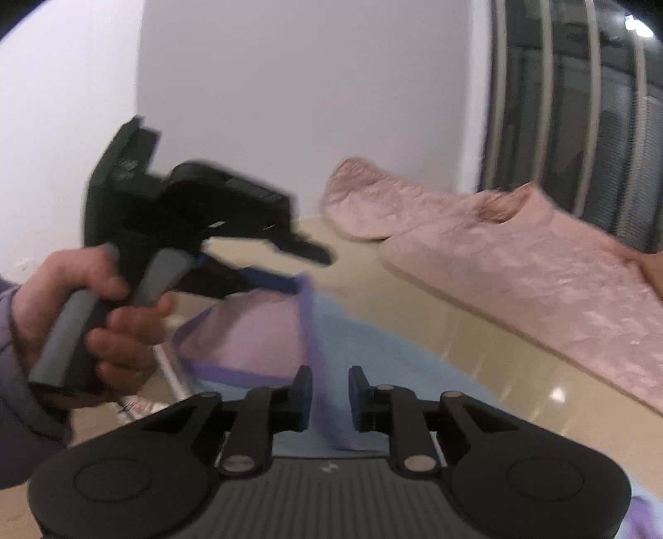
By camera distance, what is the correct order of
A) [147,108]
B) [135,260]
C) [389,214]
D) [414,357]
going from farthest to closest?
1. [389,214]
2. [147,108]
3. [414,357]
4. [135,260]

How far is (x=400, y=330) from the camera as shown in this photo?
0.270 meters

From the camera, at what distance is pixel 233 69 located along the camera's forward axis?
0.323m

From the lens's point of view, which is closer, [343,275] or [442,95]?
[343,275]

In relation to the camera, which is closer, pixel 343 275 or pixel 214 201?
pixel 214 201

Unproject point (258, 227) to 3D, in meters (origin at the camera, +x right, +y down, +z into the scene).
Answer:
(-0.049, -0.049, 0.200)

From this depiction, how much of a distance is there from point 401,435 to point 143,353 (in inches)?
5.69

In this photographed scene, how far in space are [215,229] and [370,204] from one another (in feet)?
1.373

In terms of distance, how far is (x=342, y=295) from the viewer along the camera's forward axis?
31.4 centimetres

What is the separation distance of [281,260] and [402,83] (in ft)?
1.667

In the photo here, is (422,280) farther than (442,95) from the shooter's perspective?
No

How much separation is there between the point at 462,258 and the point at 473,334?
15.0cm

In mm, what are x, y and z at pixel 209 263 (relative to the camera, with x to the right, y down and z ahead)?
(-98, -30, 233)

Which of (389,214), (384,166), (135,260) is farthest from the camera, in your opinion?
(384,166)

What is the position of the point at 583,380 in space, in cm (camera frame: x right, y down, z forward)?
(23.4, 7.4, 20.7)

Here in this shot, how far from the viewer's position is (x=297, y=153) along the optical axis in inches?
18.38

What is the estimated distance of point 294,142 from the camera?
454mm

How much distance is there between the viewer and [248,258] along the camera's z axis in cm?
38.4

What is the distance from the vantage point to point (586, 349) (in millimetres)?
234

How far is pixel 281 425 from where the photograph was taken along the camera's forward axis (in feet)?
0.289

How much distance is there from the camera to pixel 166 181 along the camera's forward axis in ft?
0.524

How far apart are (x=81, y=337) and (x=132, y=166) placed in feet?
0.358

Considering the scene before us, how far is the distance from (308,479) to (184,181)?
0.168 meters
